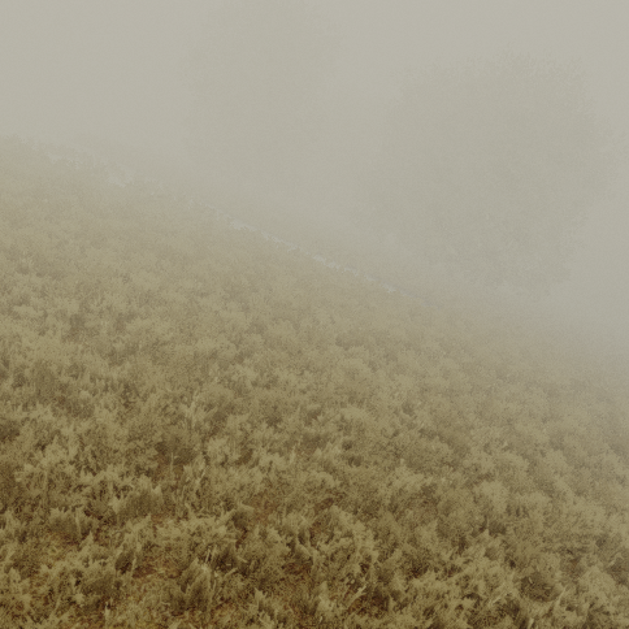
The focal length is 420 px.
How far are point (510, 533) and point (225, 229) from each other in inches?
720

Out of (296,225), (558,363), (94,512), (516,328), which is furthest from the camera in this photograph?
(296,225)

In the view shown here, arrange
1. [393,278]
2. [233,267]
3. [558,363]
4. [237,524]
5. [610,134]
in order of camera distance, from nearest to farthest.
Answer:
[237,524] → [233,267] → [558,363] → [393,278] → [610,134]

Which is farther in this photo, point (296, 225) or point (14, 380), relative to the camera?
point (296, 225)

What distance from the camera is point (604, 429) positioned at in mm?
10873

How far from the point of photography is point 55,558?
344 cm

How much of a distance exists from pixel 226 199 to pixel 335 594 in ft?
95.4

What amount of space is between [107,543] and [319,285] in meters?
12.2

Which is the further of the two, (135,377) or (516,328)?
(516,328)

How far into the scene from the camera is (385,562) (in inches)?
161

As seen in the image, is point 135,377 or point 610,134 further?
point 610,134

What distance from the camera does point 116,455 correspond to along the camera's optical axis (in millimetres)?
4098

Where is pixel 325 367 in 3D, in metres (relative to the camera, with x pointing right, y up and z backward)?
(0.25, -1.09, -8.38)

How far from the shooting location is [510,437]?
8.24 m

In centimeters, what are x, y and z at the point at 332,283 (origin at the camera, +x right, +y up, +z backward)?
(68, 106, -1524)
